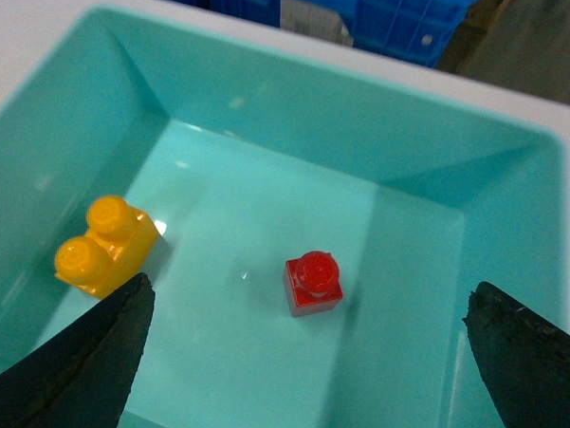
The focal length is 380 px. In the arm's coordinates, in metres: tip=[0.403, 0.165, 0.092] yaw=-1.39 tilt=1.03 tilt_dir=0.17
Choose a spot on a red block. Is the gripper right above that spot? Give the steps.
Red block: pixel (311, 276)
Spot straight below the gripper: (279, 369)
Error right in the picture ≈ 0.017 m
Error up in the picture ≈ 0.046 m
Picture right, in the arm's axes = (cos(yaw), sin(yaw)) = (cos(-1.39), sin(-1.39)) = (0.180, -0.984)
Picture up, in the arm's axes = (-sin(yaw), cos(yaw)) = (0.984, 0.180)
Move = error right * picture right + error up * picture up = 0.017 * (0.180, -0.984) + 0.046 * (0.984, 0.180) = (0.048, -0.008) m
Target = tip + move = (0.403, 0.165) + (0.048, -0.008) = (0.451, 0.157) m
Length of the move = sqrt(0.048^2 + (-0.008)^2) = 0.049 m
Lined up (within 0.02 m)? 0.049 >= 0.02, so no
